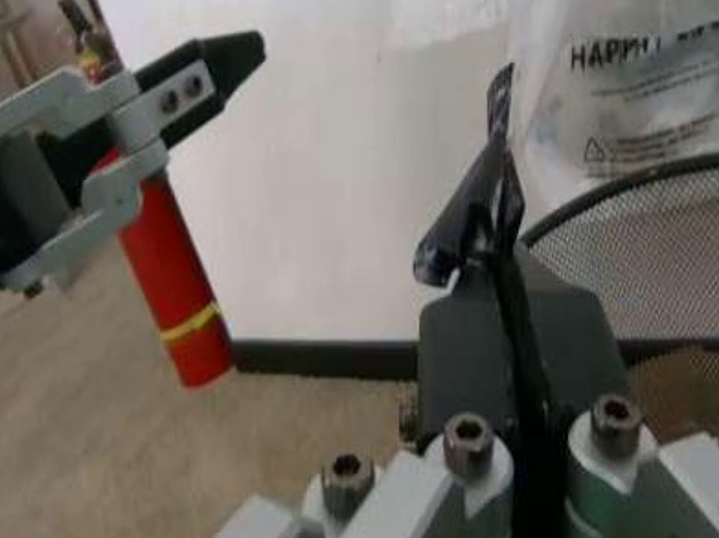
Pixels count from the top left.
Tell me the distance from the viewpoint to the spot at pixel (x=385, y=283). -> ~79.2 cm
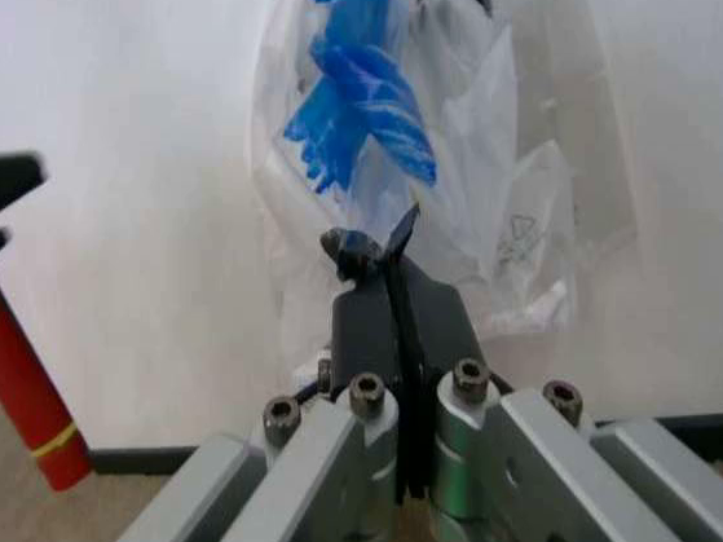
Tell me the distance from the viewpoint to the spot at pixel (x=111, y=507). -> ~79.9 cm
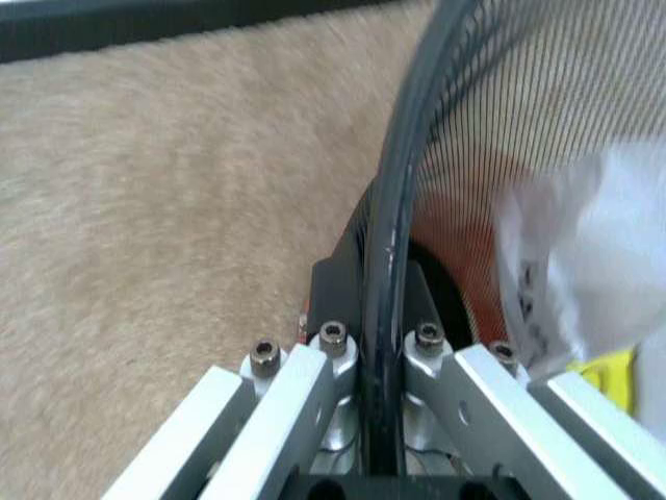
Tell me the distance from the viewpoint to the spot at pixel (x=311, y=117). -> ~37.7 cm
